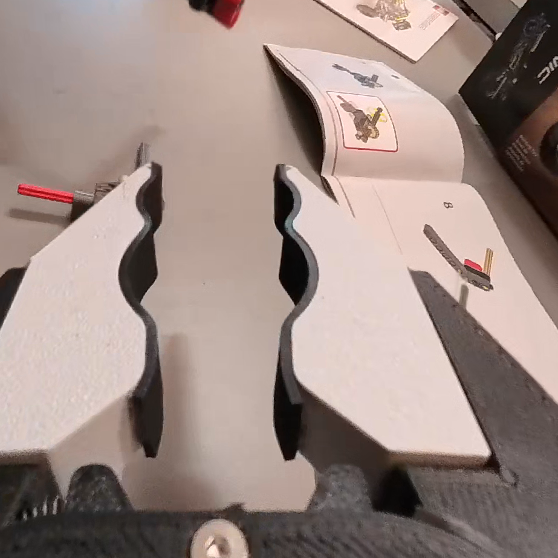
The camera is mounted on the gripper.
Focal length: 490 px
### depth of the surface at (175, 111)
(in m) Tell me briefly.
From the lens, the surface at (175, 111) is about 0.258 m away.

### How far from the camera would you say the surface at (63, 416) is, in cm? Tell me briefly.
Measured from the camera, the surface at (63, 416) is 6.7 cm away.

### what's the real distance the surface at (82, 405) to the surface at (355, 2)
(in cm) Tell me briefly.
The real-world distance between the surface at (82, 405) and the surface at (355, 2) is approximately 45.3 cm.

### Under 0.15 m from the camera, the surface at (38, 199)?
nope

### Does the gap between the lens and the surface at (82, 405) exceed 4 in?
nope

